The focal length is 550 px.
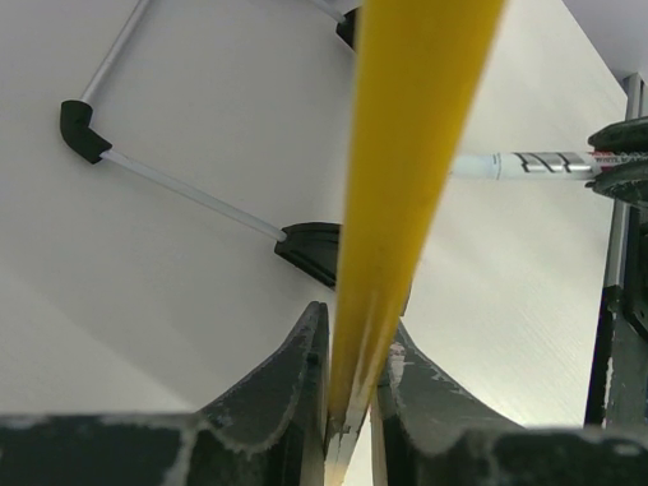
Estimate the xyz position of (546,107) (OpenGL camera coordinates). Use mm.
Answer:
(206, 125, -496)

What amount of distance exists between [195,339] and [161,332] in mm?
14

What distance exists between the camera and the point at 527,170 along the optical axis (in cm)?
19.0

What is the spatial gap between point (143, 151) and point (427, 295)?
0.567 ft

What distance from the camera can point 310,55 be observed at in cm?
32.2

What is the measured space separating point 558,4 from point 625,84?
182 millimetres

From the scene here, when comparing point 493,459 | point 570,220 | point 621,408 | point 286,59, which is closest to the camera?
point 493,459

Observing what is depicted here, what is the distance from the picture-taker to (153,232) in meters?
0.228

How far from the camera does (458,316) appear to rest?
32.8 cm

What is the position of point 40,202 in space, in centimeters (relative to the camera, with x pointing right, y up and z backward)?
(-10.3, 1.5, -20.6)

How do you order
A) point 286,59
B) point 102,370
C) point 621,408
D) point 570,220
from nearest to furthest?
point 102,370 < point 286,59 < point 621,408 < point 570,220

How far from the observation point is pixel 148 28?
0.851ft

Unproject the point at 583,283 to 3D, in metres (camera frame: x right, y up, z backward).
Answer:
(0.212, -0.033, -0.435)

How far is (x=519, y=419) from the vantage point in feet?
1.086

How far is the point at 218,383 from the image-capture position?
224mm

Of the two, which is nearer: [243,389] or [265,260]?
[243,389]

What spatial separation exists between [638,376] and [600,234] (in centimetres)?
12.8

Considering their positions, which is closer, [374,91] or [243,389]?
[374,91]

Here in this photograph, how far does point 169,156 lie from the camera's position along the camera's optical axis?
0.244 metres

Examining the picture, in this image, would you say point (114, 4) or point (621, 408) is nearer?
point (114, 4)

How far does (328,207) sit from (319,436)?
0.198 metres

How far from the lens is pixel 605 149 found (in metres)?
0.185

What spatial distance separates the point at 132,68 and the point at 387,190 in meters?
0.228
